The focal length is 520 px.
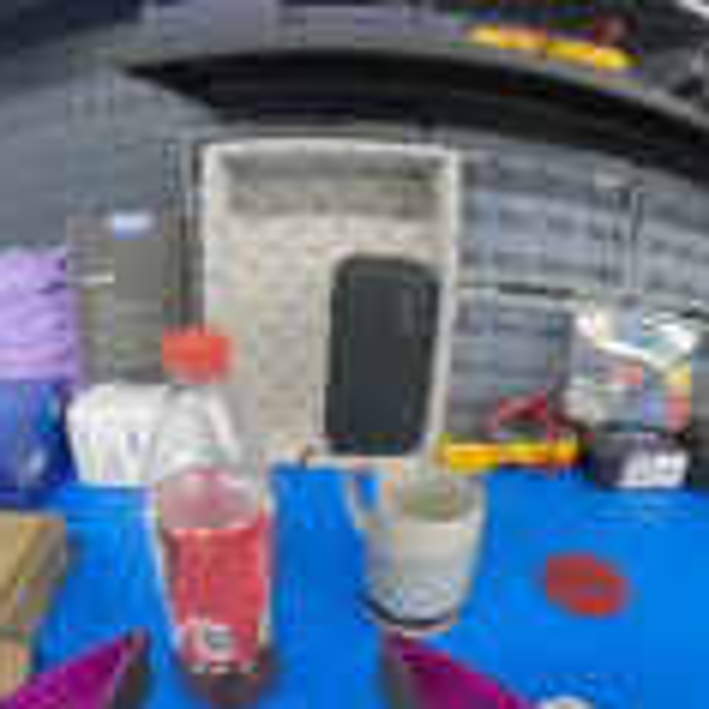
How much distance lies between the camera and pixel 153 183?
0.726 m

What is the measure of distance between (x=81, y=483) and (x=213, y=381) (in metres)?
0.393

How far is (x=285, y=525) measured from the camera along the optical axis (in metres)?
0.470

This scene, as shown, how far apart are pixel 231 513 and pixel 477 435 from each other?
1.373ft

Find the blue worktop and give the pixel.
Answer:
[699, 651]

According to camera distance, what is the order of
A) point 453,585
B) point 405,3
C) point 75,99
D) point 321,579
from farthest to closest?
point 75,99, point 405,3, point 321,579, point 453,585

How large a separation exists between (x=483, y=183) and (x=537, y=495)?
35.8 cm

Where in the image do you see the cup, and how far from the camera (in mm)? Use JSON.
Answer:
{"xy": [423, 543], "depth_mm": 317}

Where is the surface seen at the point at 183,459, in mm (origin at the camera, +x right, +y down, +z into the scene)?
(-73, 44, 214)

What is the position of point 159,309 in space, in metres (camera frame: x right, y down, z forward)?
(-0.218, -0.055, 0.566)

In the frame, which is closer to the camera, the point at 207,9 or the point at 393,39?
the point at 393,39

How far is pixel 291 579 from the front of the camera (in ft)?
1.301

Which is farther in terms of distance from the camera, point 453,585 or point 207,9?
point 207,9

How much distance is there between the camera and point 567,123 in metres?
0.700

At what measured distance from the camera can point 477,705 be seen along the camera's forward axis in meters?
0.093

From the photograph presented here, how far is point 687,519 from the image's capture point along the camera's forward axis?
0.504 m

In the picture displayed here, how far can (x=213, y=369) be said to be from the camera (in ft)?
0.716

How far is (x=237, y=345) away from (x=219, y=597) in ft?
1.341

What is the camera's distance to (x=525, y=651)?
0.330m
